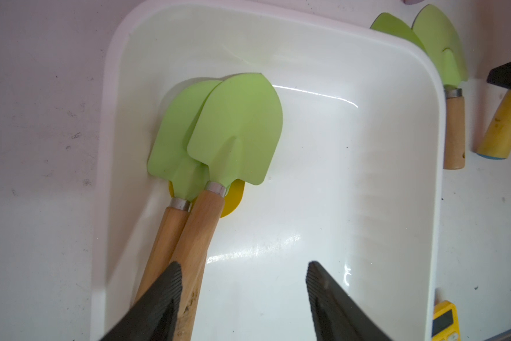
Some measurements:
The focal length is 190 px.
**Question:** Which edge should a side-to-side scan start from, left or right, if the shovel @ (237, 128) is meant to come after the handle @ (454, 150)?
**Answer:** right

**Question:** Which side of the handle needs a block so the shovel can't slide sideways into it, right or left, from the camera's view?
**Answer:** left

